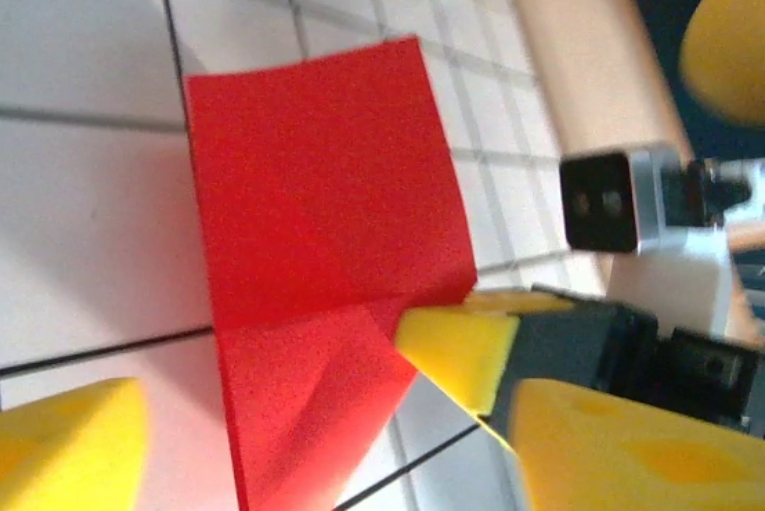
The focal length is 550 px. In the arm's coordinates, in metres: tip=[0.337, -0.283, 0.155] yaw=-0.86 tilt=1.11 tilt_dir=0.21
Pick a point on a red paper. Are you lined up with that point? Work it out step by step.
Red paper: at (332, 216)
Where the gripper would land if lowered straight down: (30, 432)
Offset right in the picture ~ 0.060 m
Offset up in the picture ~ 0.073 m
Picture right, in the arm's axes = (cos(yaw), sin(yaw)) = (cos(-0.86), sin(-0.86)) = (0.652, -0.758)
Picture up, in the arm's axes = (-sin(yaw), cos(yaw)) = (0.758, 0.652)
Move = offset right * picture right + offset up * picture up = 0.060 * (0.652, -0.758) + 0.073 * (0.758, 0.652) = (0.094, 0.002) m
Target = tip + move = (0.337, -0.283) + (0.094, 0.002) = (0.431, -0.281) m
Length of the move = sqrt(0.094**2 + 0.002**2) = 0.094 m
Lined up (within 0.02 m)? 0.094 >= 0.02, so no
